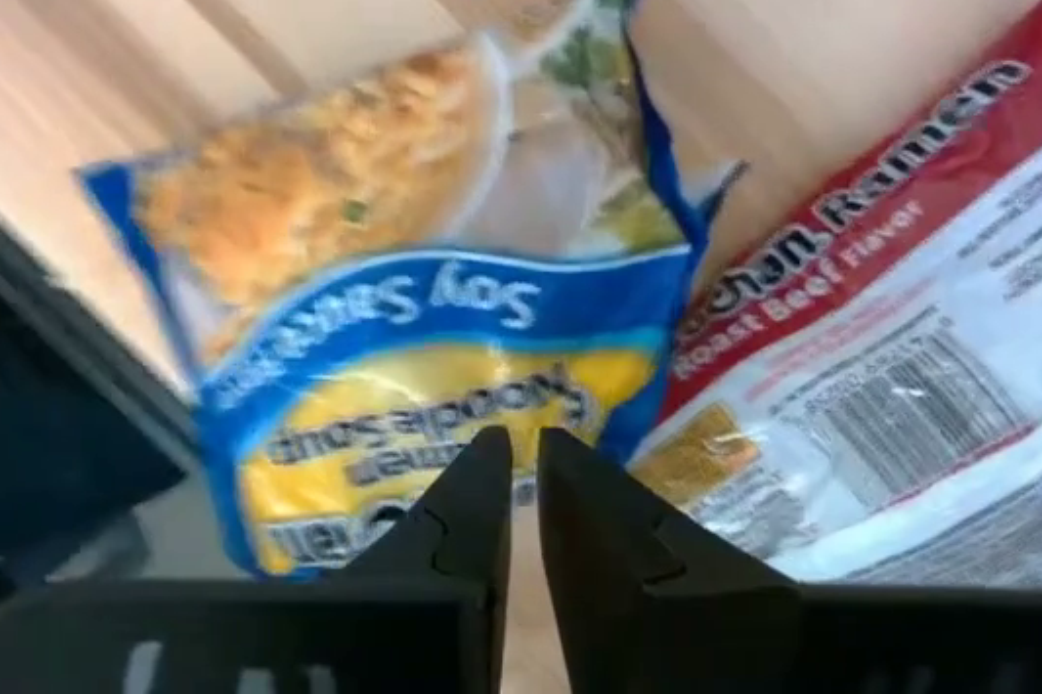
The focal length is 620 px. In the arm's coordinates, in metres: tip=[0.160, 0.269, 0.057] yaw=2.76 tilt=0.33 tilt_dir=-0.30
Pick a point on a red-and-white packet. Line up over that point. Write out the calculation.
Red-and-white packet: at (867, 438)
Going straight down, the gripper lands at: (553, 391)
Error right in the image ≈ 0.062 m
Error up in the image ≈ -0.006 m
Image right, in the arm's axes = (cos(yaw), sin(yaw)) = (cos(2.76), sin(2.76)) = (-0.928, 0.372)
Image up, in the arm's axes = (-sin(yaw), cos(yaw)) = (-0.372, -0.928)
Move = error right × image right + error up × image up = 0.062 × (-0.928, 0.372) + (-0.006) × (-0.372, -0.928) = (-0.055, 0.029) m
New position = tip + move = (0.160, 0.269) + (-0.055, 0.029) = (0.105, 0.298) m
Distance to move = √((-0.055)² + 0.029²) = 0.062 m
Already lined up (within 0.02 m)? 0.062 ≥ 0.02, so no
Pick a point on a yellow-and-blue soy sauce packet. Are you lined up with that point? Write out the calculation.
Yellow-and-blue soy sauce packet: at (413, 253)
Going straight down, the gripper lands at: (553, 391)
Error right in the image ≈ -0.028 m
Error up in the image ≈ 0.027 m
Image right, in the arm's axes = (cos(yaw), sin(yaw)) = (cos(2.76), sin(2.76)) = (-0.928, 0.372)
Image up, in the arm's axes = (-sin(yaw), cos(yaw)) = (-0.372, -0.928)
Move = error right × image right + error up × image up = -0.028 × (-0.928, 0.372) + 0.027 × (-0.372, -0.928) = (0.016, -0.035) m
New position = tip + move = (0.160, 0.269) + (0.016, -0.035) = (0.176, 0.234) m
Distance to move = √(0.016² + (-0.035)²) = 0.038 m
Lined up (within 0.02 m)? 0.038 ≥ 0.02, so no
